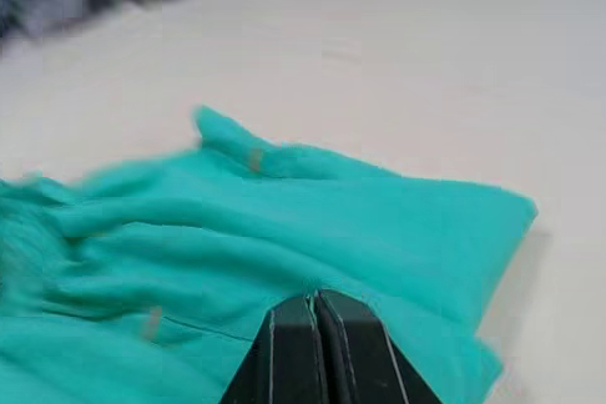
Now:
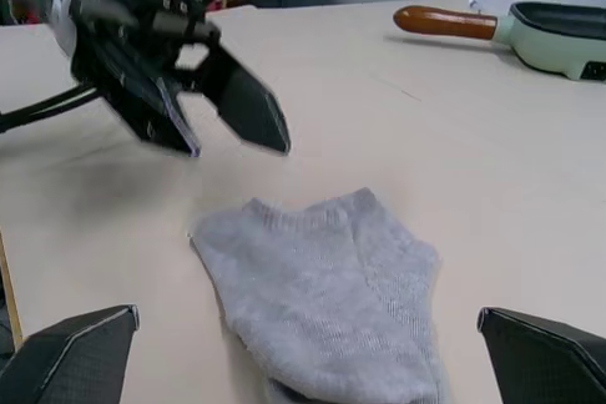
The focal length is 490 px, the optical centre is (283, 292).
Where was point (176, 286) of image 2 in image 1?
out of view
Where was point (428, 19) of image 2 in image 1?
out of view
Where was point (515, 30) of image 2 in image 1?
out of view
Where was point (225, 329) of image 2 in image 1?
out of view
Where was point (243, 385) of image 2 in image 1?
out of view
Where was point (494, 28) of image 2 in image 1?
out of view
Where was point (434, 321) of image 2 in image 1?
out of view
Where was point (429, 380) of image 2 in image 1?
out of view
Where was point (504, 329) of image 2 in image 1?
on the gripper
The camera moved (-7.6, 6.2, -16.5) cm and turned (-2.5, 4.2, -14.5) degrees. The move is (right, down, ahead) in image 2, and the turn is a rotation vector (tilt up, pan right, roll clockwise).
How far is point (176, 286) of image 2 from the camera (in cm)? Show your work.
Match in image 1: out of view, so can't triangulate
Depth: about 25.4 cm
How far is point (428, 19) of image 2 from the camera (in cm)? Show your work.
Match in image 1: out of view, so can't triangulate
Depth: about 62.0 cm
